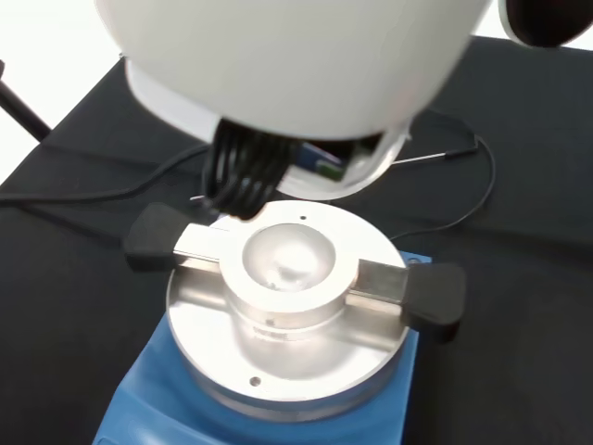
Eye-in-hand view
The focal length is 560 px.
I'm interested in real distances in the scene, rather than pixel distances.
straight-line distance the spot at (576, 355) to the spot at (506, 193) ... 7 inches.
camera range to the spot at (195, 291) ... 13 inches.
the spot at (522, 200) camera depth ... 20 inches.
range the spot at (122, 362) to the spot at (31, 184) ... 9 inches.
